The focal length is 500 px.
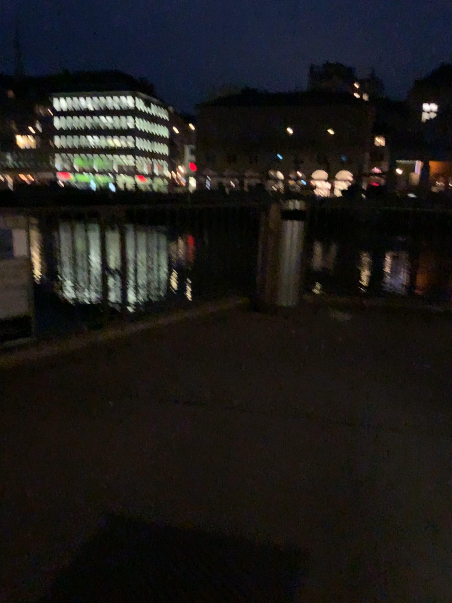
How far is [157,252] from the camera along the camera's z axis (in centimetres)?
446

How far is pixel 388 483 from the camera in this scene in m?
2.27

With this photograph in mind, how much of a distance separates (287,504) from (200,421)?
0.83 metres

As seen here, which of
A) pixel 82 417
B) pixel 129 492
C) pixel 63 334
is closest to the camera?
pixel 129 492

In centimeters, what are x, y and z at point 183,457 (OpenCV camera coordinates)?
(-21, 81, 248)

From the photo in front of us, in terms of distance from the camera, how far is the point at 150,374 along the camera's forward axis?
3564 mm

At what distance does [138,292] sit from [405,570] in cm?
312

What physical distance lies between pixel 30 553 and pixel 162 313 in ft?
9.63

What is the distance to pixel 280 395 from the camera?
321 cm

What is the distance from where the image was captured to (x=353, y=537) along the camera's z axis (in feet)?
6.32

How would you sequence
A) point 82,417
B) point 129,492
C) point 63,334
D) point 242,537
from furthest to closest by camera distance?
point 63,334, point 82,417, point 129,492, point 242,537

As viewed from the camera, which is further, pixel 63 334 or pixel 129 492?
pixel 63 334

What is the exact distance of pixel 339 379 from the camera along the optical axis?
354 cm

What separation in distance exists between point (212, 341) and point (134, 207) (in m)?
1.31

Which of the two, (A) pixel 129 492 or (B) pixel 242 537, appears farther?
(A) pixel 129 492

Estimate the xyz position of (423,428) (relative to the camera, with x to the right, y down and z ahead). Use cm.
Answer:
(111, 75, 279)

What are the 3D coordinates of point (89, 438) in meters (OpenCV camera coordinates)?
(-0.72, 0.76, 2.65)

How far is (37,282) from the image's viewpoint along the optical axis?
12.0ft

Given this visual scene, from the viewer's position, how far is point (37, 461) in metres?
2.42

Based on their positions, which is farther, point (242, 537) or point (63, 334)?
point (63, 334)

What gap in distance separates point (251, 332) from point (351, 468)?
226 centimetres

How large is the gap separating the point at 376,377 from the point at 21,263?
8.88ft

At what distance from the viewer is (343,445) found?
2605 millimetres
